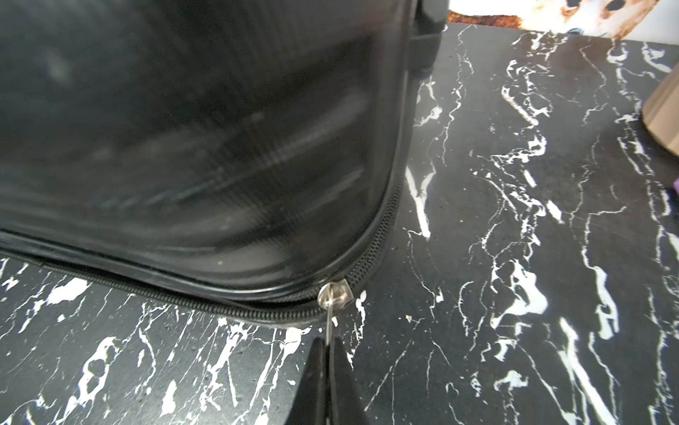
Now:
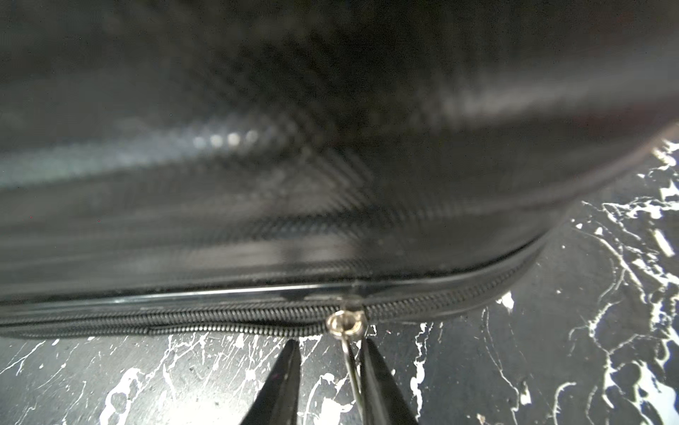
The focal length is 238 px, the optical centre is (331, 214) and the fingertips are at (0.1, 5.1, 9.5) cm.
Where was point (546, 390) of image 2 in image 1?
[453, 290]
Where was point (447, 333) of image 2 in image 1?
[383, 262]
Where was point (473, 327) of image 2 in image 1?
[401, 255]
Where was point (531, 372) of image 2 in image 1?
[443, 279]
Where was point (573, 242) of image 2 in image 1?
[471, 185]
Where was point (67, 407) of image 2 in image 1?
[41, 383]
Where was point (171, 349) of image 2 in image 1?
[145, 315]
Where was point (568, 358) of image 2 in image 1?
[468, 266]
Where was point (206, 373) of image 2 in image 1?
[181, 328]
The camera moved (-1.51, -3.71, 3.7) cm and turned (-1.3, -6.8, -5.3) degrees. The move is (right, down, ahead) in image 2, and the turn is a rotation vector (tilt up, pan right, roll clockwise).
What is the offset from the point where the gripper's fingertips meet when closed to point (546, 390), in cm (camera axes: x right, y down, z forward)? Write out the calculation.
In image 1: (453, 290)
Lens distortion: small
Without the rotation = (453, 290) rotated by (1.3, 6.8, 5.3) degrees = (482, 302)
Shift in y = 302 − 390 = -88 px
Pixels from centre = 302 − 214 = 88 px
Depth = (focal length × move down − pixels from centre × move ahead) ÷ shift = (238 × (-3.71) − 88 × 3.7) ÷ (-88) = (-882.98 − 325.6) ÷ (-88) = -1208.58 ÷ (-88) = 13.7 cm
Right of the camera ≈ 12.5 cm
Down from the camera ≈ 9.4 cm
From the fingertips = (right, down, depth) − fingertips = (12.5, 9.4, 13.7) − (0.1, 5.1, 9.5) = (12.4, 4.3, 4.2) cm
Between the fingers? no
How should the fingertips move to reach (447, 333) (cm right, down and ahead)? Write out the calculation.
In image 1: (383, 262)
Lens distortion: small
Without the rotation = (383, 262) rotated by (1.3, 6.8, 5.3) degrees = (409, 264)
Shift in y = 264 − 333 = -69 px
Pixels from centre = 264 − 214 = 50 px
Depth = (focal length × move down − pixels from centre × move ahead) ÷ shift = (238 × (-3.71) − 50 × 3.7) ÷ (-69) = (-882.98 − 185) ÷ (-69) = -1067.98 ÷ (-69) = 15.5 cm
Right of the camera ≈ 7.6 cm
Down from the camera ≈ 7.2 cm
From the fingertips = (right, down, depth) − fingertips = (7.6, 7.2, 15.5) − (0.1, 5.1, 9.5) = (7.5, 2.1, 6.0) cm
Between the fingers? no
